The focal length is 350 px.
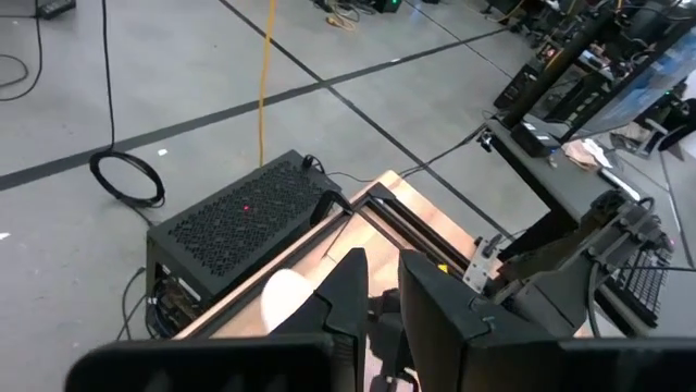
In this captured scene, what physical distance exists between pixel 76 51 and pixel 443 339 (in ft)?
8.780

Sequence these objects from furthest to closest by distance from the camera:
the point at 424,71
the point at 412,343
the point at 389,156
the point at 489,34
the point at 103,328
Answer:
the point at 489,34
the point at 424,71
the point at 389,156
the point at 103,328
the point at 412,343

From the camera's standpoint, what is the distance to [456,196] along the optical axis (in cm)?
260.1

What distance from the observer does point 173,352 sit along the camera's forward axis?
0.116ft

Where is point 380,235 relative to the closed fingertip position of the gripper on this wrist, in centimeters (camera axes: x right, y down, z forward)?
(5.5, 6.2, 68.4)

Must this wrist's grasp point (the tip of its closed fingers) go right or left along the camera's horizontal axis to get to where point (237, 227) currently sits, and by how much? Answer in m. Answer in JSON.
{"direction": "left", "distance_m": 0.329}

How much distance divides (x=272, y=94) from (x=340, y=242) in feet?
6.870

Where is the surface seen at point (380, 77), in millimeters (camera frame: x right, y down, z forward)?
(282, -1181, 3408)

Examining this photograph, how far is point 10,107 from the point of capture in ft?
5.258

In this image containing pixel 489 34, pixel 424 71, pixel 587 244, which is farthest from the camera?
pixel 489 34

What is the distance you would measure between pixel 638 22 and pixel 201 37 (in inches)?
106.52

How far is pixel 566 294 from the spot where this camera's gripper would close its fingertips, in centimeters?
34.5

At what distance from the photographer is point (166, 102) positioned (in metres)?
2.062

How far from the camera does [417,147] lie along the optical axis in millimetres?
2832

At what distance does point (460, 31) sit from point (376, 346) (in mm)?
5600

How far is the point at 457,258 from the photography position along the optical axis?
32.72 inches

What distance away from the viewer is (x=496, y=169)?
3125 mm

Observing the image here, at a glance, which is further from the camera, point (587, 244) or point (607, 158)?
point (607, 158)

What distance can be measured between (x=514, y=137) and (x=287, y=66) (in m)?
2.279

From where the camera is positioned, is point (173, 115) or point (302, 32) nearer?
point (173, 115)

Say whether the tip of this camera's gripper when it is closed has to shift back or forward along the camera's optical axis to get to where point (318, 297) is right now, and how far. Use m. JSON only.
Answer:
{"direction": "back", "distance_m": 0.037}

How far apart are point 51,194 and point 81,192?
9.6 centimetres

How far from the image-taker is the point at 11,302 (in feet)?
3.746

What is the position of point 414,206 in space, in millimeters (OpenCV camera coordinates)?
(166, 17, 919)

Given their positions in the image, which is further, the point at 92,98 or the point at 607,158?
the point at 92,98

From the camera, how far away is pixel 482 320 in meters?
0.064

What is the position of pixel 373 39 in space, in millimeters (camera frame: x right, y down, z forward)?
(256, -1813, 3978)
